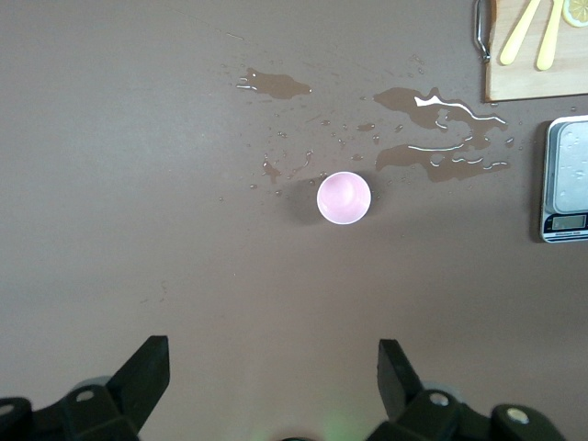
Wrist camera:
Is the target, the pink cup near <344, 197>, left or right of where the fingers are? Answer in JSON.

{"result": "right"}

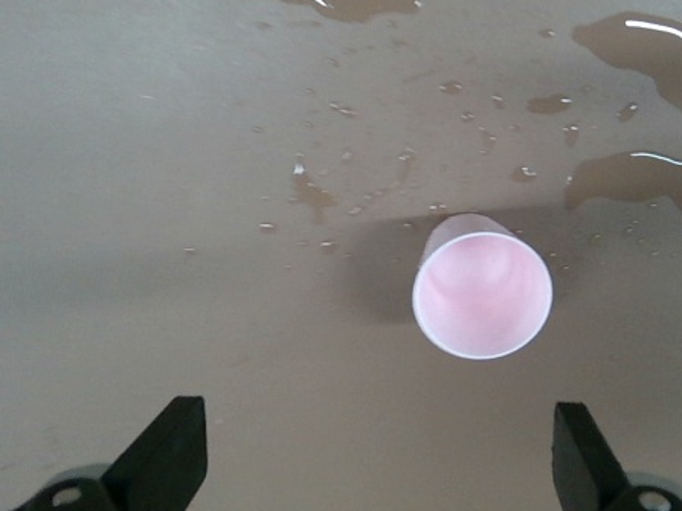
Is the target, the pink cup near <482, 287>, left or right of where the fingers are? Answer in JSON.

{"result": "right"}

